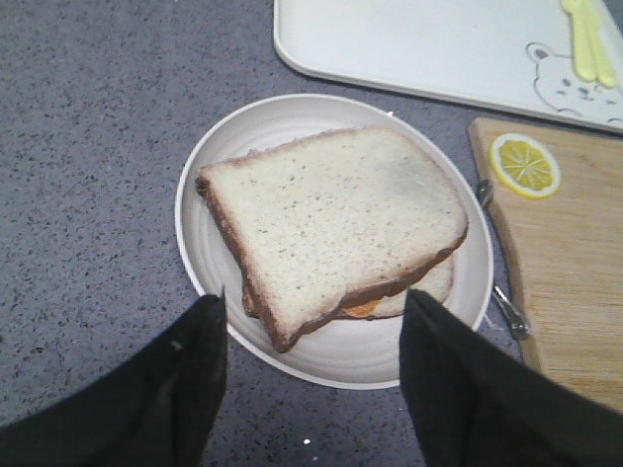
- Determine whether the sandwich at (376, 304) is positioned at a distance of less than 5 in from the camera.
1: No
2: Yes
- 1
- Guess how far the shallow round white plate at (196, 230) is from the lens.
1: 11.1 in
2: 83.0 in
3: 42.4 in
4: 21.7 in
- 1
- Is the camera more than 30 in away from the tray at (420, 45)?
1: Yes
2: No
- 2
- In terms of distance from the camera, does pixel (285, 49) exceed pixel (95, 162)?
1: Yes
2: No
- 1
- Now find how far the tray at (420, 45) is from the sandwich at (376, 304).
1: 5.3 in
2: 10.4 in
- 2
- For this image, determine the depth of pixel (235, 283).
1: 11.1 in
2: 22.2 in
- 1
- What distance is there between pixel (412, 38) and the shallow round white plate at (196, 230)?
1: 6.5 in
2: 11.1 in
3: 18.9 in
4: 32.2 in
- 2
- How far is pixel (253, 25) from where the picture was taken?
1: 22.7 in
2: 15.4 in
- 2
